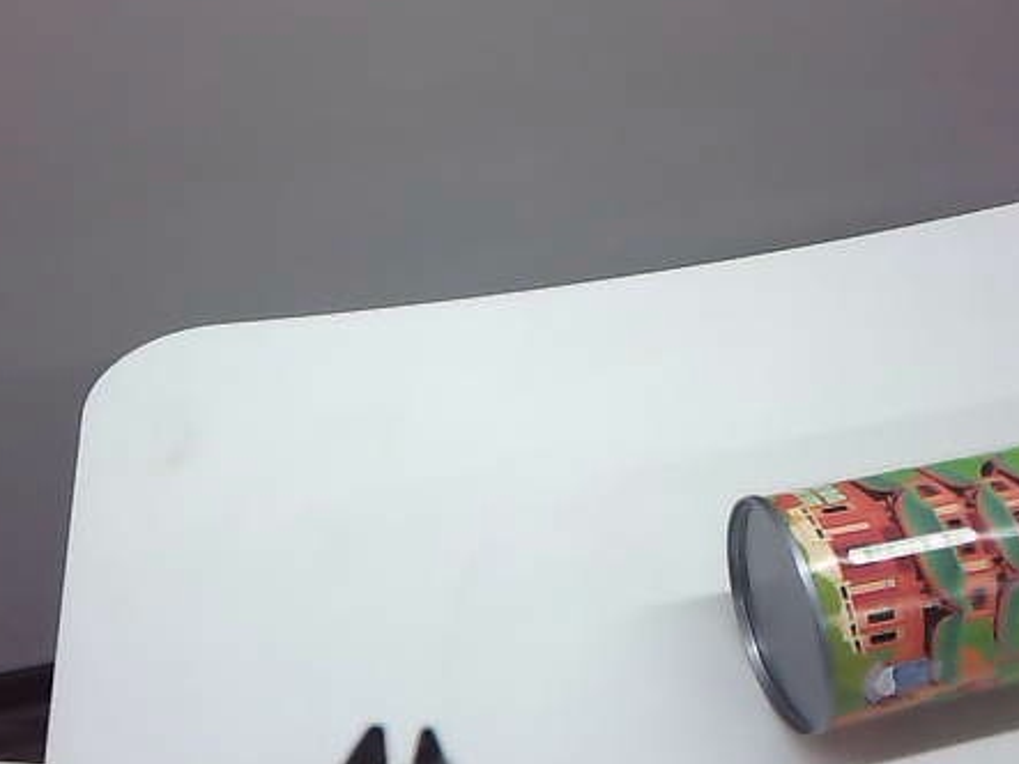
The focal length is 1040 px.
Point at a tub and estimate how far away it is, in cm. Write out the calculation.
Position in the image: (999, 567)
Opposite edges: (964, 459), (1007, 685)
Span in the image = sqrt((1007 - 964)^2 + (685 - 459)^2) = 230 px
True span ≈ 6.0 cm
Depth = focal length * true span / span in the image = 1040 * 6.0 / 230 = 27.1 cm
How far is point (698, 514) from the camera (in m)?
0.370
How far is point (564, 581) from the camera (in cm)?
35.2
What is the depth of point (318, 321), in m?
0.474
